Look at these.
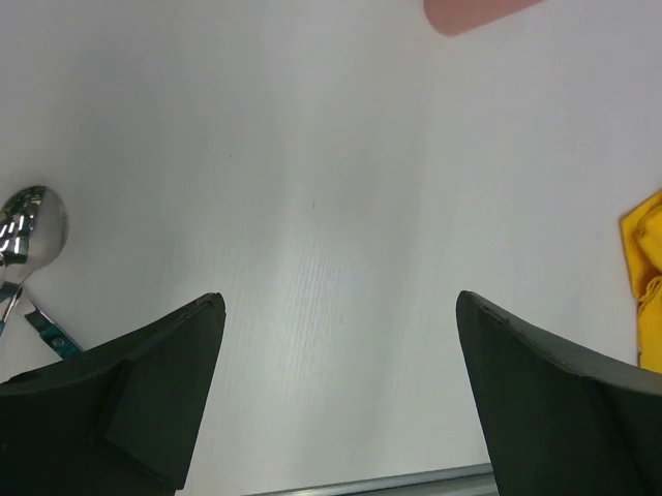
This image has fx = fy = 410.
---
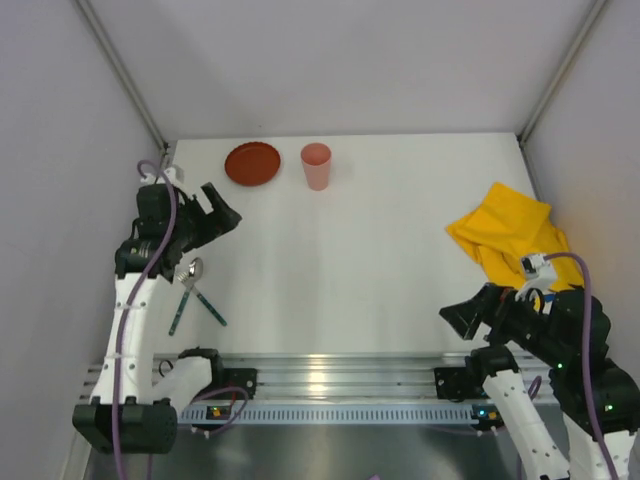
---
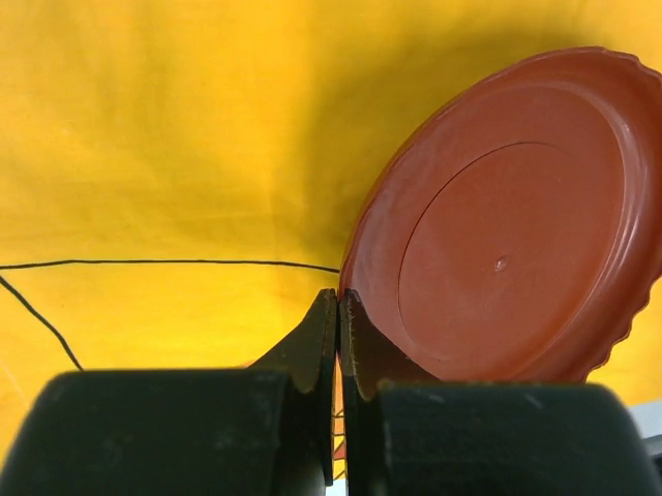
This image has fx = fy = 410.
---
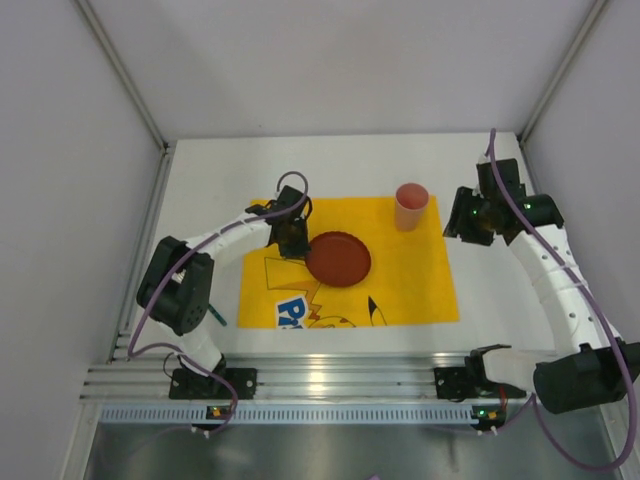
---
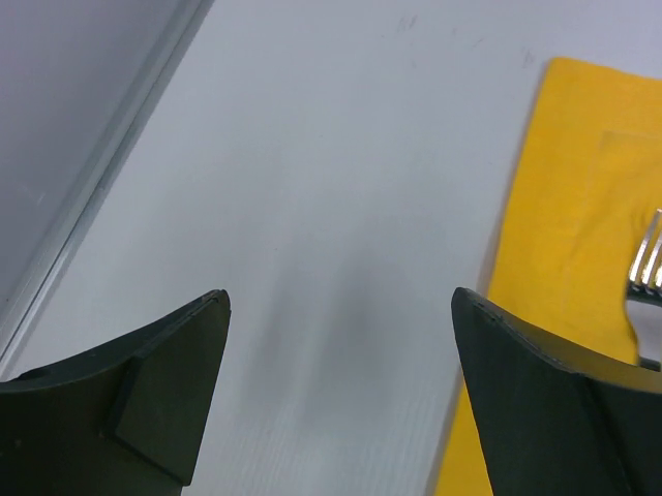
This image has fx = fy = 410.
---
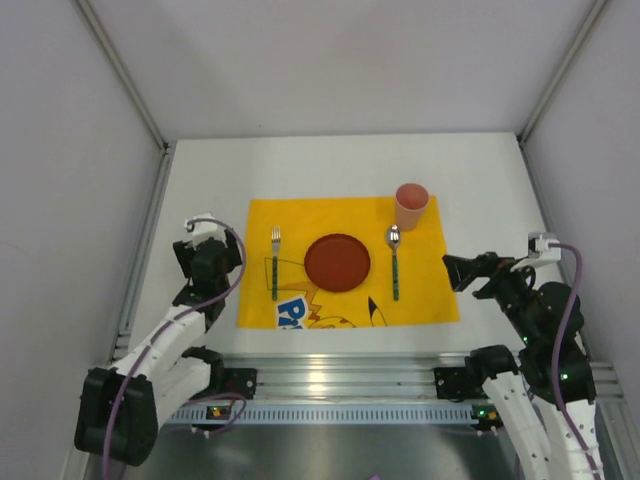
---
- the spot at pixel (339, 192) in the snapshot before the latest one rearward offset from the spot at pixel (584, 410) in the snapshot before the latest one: 20.1 cm
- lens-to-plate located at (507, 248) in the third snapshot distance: 18.2 cm
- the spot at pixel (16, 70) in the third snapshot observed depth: 11.5 cm
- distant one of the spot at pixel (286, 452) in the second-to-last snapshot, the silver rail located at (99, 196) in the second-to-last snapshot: the silver rail located at (99, 196) in the second-to-last snapshot
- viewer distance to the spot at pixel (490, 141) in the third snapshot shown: 15.3 cm
